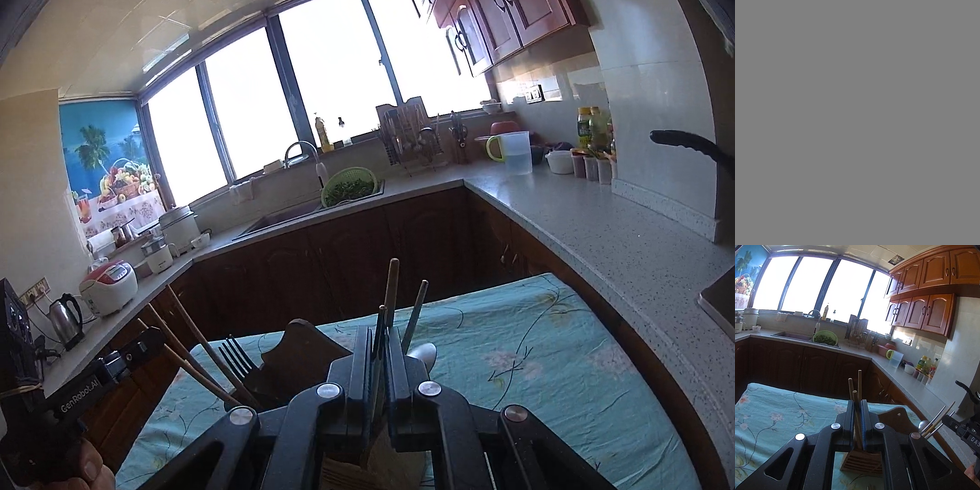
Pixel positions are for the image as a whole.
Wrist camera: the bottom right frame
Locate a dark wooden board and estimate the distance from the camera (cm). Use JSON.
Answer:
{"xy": [895, 415], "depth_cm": 18.5}

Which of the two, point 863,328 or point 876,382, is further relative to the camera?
point 863,328

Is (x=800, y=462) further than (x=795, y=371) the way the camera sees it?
No

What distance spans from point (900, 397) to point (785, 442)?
2.276 feet

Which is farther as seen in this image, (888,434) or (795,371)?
(795,371)

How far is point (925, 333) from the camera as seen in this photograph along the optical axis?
1.24 metres

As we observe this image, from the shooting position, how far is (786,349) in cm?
101.1

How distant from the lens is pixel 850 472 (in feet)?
0.59

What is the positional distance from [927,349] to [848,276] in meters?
1.59

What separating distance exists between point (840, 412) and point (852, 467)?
8.82 inches

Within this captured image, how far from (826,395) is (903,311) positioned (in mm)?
1436

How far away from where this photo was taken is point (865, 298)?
1.64 m

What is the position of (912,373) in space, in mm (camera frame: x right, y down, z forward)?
(567, 62, 1119)

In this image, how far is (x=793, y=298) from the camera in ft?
4.52

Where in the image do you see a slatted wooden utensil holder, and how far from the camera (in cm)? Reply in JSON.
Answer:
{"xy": [862, 461], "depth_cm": 15.2}

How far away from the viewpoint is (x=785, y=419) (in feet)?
0.86

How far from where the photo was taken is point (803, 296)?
141.7 cm

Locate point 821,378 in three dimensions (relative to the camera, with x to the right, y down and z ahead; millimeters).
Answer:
(-382, 113, 1210)

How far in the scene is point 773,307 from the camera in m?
1.34
